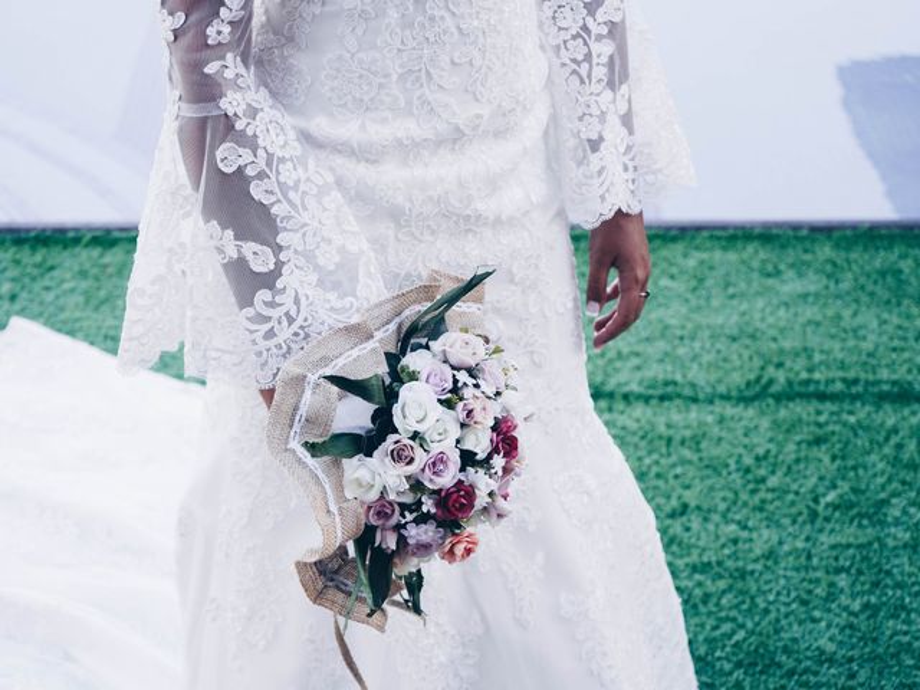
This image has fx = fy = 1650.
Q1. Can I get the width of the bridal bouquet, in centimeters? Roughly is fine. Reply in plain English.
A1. The estimated width of the bridal bouquet is 21cm.

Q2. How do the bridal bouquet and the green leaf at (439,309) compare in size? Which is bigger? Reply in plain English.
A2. In the comparison of the bridal bouquet and the green leaf at (439,309), the larger is the bridal bouquet.

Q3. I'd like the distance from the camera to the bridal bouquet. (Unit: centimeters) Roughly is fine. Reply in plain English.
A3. From where the picture was taken, the bridal bouquet is about 161cm away.

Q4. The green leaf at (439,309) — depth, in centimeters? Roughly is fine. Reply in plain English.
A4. In camera coordinates, the green leaf at (439,309) has a depth of 168cm.

